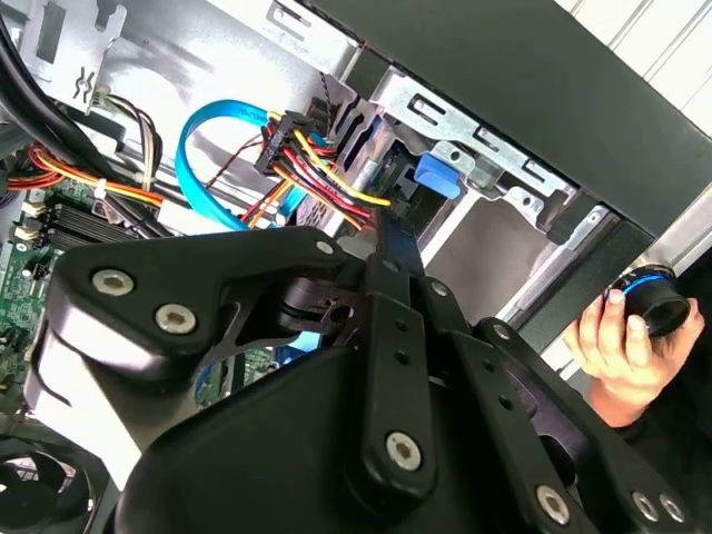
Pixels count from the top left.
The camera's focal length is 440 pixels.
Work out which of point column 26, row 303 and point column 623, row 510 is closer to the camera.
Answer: Point column 623, row 510
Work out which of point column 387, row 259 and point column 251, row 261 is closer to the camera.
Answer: Point column 251, row 261
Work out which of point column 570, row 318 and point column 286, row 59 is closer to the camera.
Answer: Point column 570, row 318
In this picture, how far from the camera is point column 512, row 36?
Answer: 0.123 meters
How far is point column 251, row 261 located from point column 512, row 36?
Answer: 0.097 meters
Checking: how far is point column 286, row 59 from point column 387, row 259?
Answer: 0.201 meters
